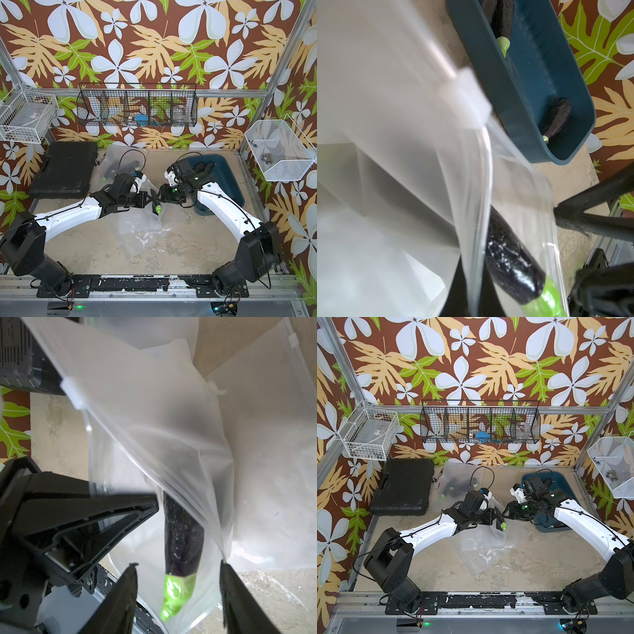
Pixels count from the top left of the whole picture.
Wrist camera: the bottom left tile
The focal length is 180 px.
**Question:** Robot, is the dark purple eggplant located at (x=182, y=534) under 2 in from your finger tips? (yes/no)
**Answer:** Yes.

